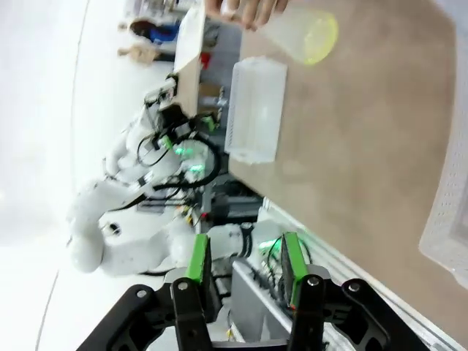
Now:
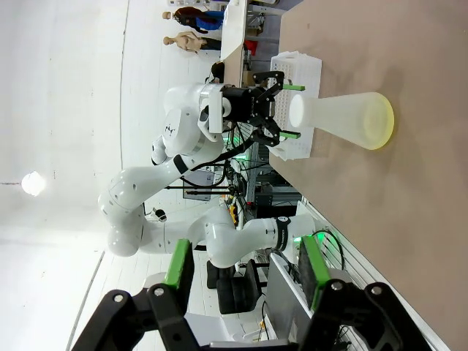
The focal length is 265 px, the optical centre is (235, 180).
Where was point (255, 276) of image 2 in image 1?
[214, 287]
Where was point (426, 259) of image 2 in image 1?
[404, 246]
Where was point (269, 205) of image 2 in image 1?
[226, 215]
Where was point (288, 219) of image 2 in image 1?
[252, 225]
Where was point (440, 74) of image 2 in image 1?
[408, 74]
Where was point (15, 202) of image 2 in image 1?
out of view
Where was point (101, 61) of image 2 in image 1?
[55, 72]
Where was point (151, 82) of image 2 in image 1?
[104, 95]
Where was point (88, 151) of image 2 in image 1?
[40, 165]
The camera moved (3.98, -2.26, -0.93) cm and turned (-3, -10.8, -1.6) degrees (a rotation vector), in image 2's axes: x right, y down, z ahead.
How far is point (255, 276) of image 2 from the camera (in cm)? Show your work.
Same point in image 1: (214, 287)
Lens distortion: too large to triangulate
Depth ≈ 262.0 cm
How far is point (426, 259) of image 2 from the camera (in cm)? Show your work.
Same point in image 1: (404, 246)
Lens distortion: too large to triangulate
Depth ≈ 30.8 cm
